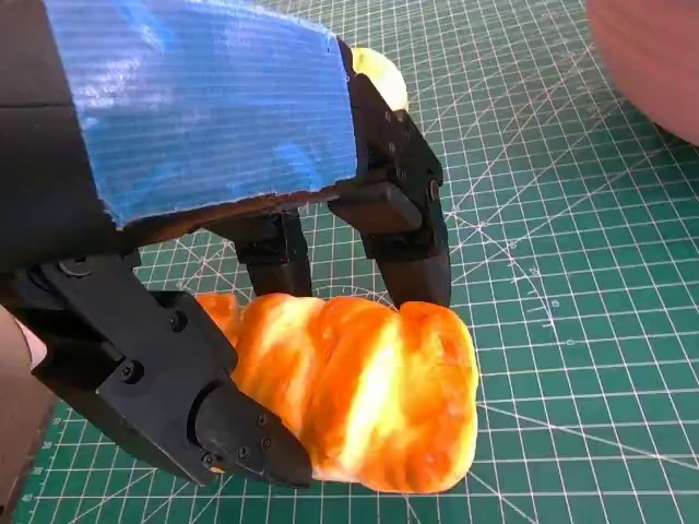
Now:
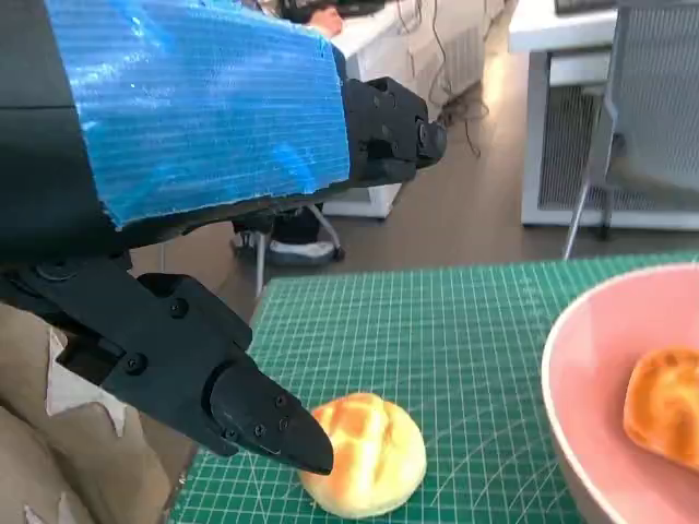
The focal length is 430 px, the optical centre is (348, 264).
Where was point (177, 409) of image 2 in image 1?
on the gripper
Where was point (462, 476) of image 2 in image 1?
[449, 118]
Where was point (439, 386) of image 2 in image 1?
[418, 54]
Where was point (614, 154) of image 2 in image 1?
out of view
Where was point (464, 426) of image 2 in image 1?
[449, 79]
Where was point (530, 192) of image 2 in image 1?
out of view
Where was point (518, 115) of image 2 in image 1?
out of view
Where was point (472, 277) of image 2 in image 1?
out of view
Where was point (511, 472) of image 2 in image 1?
[504, 104]
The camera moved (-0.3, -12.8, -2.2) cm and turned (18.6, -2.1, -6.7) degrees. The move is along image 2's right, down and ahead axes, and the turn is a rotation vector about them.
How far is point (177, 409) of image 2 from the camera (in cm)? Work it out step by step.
Match in image 1: it moves with the camera, so can't triangulate
Depth ≈ 8.3 cm
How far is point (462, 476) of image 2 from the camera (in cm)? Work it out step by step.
Match in image 1: (449, 118)
Lens distortion: small
Corrected for the turn = (449, 118) rotated by (-18.6, 2.1, 6.7) degrees = (468, 275)
Parallax in y = 275 − 476 = -201 px
Pixels from centre = 275 − 264 = 11 px
Depth = (focal length × move down − pixels from centre × move ahead) / parallax = (430 × (-12.8) − 11 × (-2.2)) / (-201) = (-5504 − (-24.2)) / (-201) = -5479.8 / (-201) = 27.3 cm
